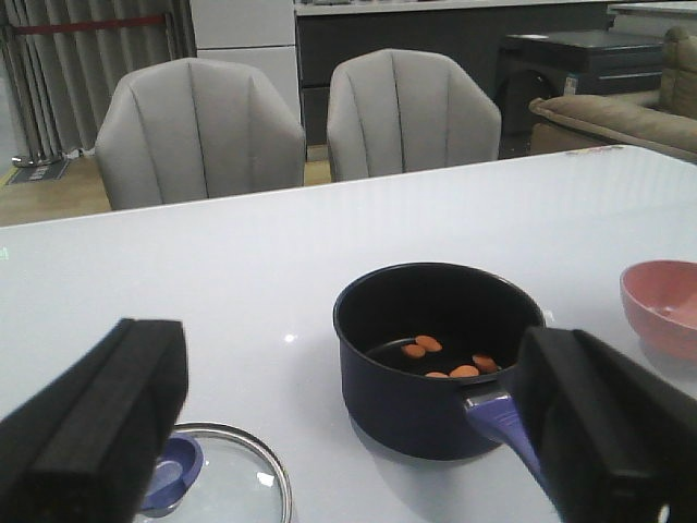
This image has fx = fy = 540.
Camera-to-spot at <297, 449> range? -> approximately 17.0 inches
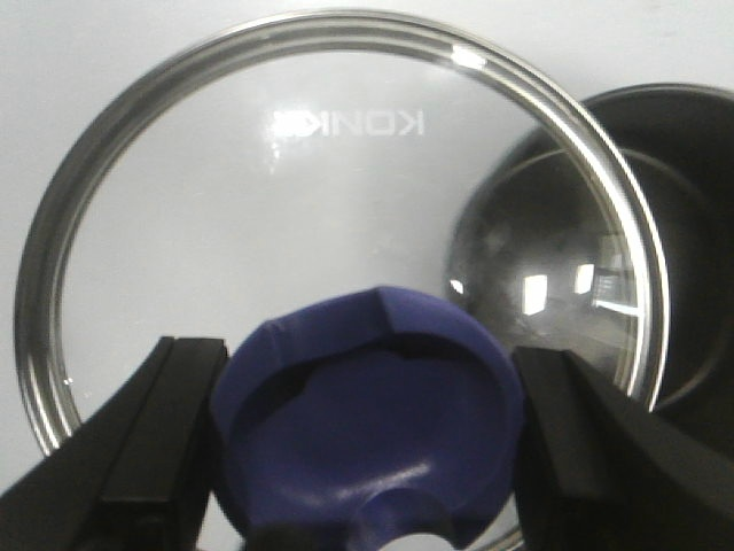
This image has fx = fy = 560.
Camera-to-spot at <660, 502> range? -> approximately 3.0 inches
